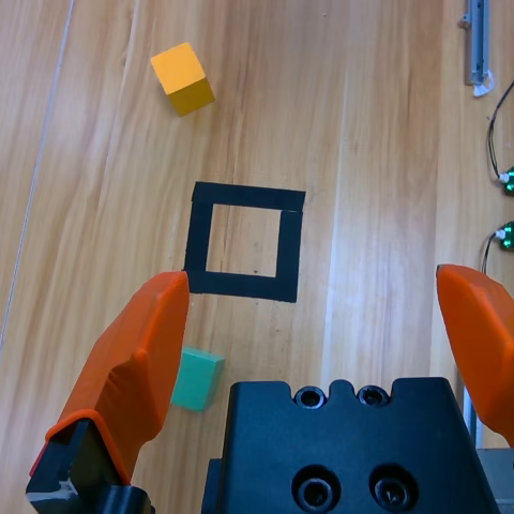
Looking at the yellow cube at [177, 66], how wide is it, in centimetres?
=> 3.7 cm
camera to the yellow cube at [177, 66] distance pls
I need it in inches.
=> 14.4 in
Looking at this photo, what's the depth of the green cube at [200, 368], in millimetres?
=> 322 mm
